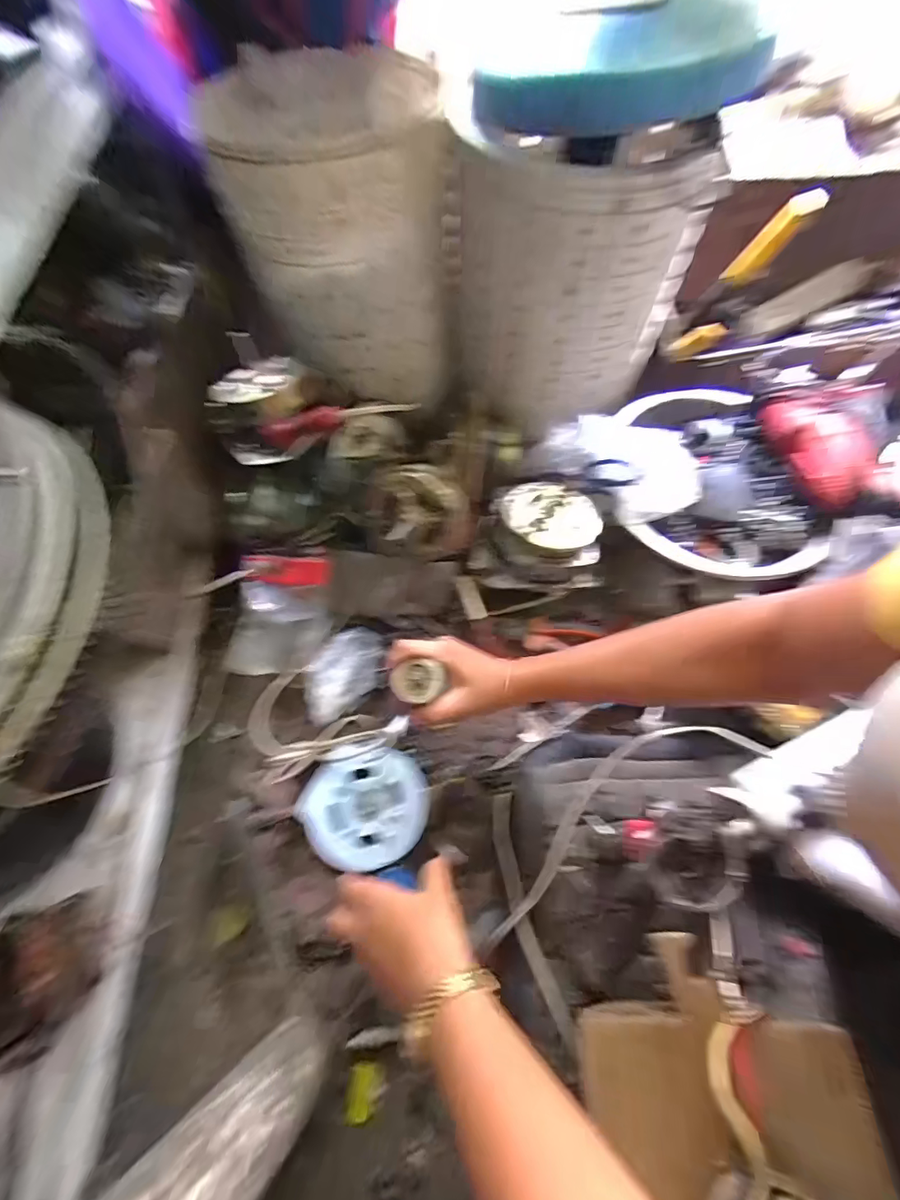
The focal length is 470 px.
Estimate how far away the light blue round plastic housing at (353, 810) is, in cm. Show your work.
Endpoints: (293, 811), (429, 811)
Physical span ~ 14.9 cm
Apparent span = 429 - 293 = 136 px
Depth = focal length * physical span / apparent span = 470 * 14.9 / 136 = 51.5 cm
